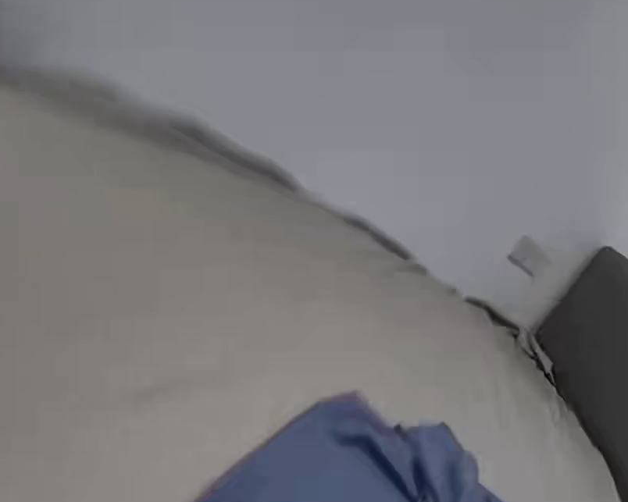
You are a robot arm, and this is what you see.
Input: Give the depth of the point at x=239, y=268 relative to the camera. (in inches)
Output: 29.5 inches.
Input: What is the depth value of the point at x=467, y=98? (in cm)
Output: About 133.4 centimetres.
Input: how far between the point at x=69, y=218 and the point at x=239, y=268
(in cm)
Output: 29.8 centimetres
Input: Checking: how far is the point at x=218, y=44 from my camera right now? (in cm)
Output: The point at x=218, y=44 sits about 118.7 centimetres away.
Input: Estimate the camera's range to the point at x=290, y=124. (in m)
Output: 1.303 metres.
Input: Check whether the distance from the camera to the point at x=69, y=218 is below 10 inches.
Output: no
